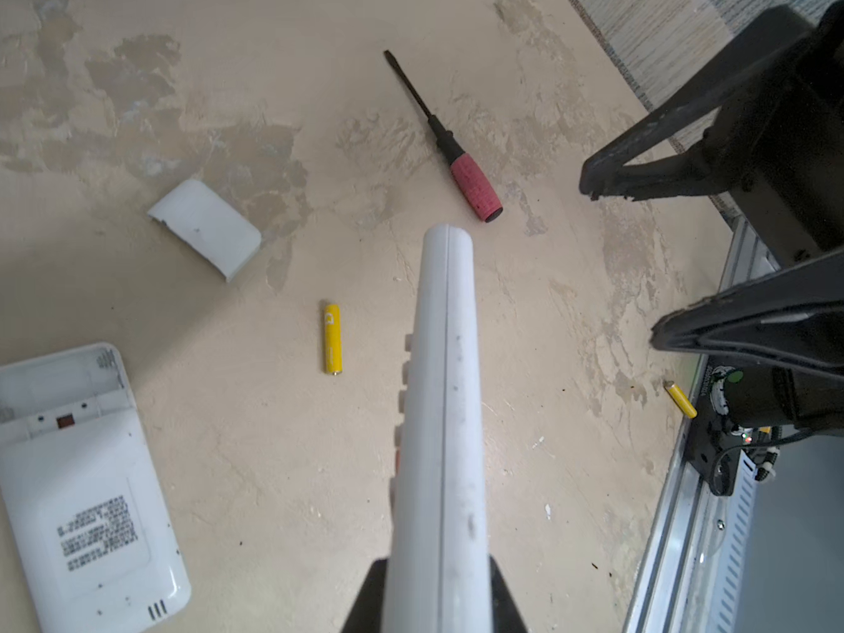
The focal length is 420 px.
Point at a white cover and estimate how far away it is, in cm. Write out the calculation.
Pixel: (206, 228)
Edges: (190, 246), (226, 202)
Apparent size = √((226 − 190)² + (246 − 202)²) = 57 px
Actual size ≈ 3.4 cm
Depth = focal length × actual size / apparent size = 420 × 3.4 / 57 = 25.1 cm
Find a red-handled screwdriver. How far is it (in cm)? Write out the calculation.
Pixel: (443, 140)
Edges: (393, 55), (495, 219)
Apparent size = √((495 − 393)² + (219 − 55)²) = 193 px
Actual size ≈ 16.4 cm
Depth = focal length × actual size / apparent size = 420 × 16.4 / 193 = 35.7 cm
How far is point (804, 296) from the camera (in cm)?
11.7
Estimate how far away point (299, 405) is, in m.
0.26
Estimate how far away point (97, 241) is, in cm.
23.0
